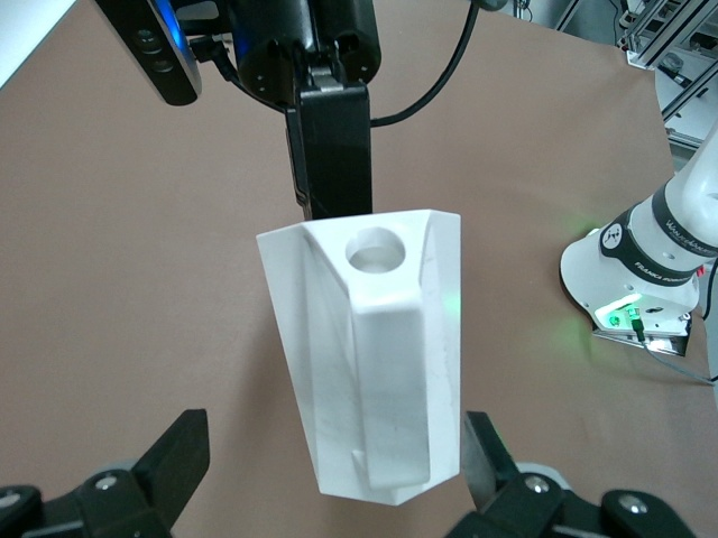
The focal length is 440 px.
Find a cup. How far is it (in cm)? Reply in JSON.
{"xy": [369, 348], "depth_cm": 15.9}
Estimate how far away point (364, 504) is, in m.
0.508
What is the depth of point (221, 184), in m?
0.659
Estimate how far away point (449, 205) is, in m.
0.722
